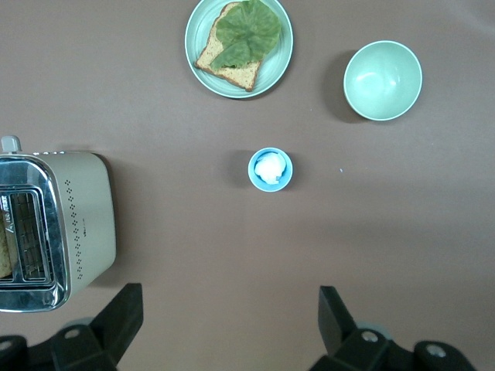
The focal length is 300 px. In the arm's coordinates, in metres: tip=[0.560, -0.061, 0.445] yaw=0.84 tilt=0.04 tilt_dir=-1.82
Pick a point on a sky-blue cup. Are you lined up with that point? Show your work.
Sky-blue cup: pixel (257, 181)
Spot straight below the gripper: (253, 195)
Gap right in the image ≈ 0.008 m
Gap up in the image ≈ 0.033 m
Image right, in the arm's axes = (cos(yaw), sin(yaw)) = (cos(0.84), sin(0.84)) = (0.667, 0.745)
Image up, in the arm's axes = (-sin(yaw), cos(yaw)) = (-0.745, 0.667)
Move = gap right · image right + gap up · image up = 0.008 · (0.667, 0.745) + 0.033 · (-0.745, 0.667) = (-0.019, 0.028) m
Goal = tip + move = (0.560, -0.061) + (-0.019, 0.028) = (0.541, -0.033) m
Length of the move = √((-0.019)² + 0.028²) = 0.034 m
Lined up (within 0.02 m)? 0.034 ≥ 0.02, so no
